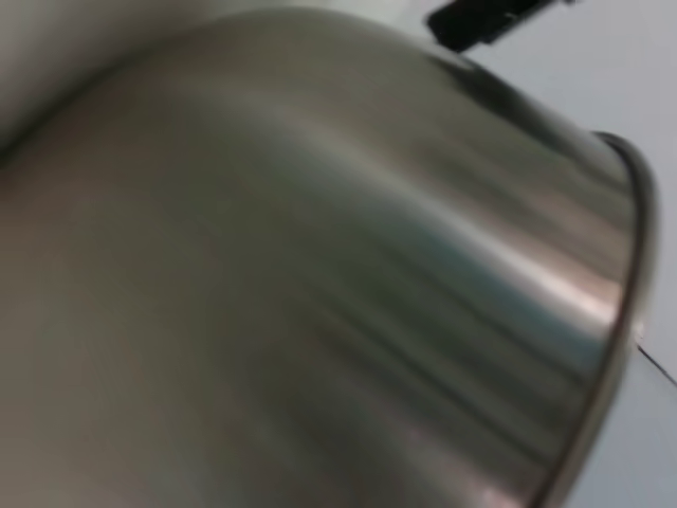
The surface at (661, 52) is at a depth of 657 mm.
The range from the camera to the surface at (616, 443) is 710 mm.
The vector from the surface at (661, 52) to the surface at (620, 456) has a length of 428 mm.
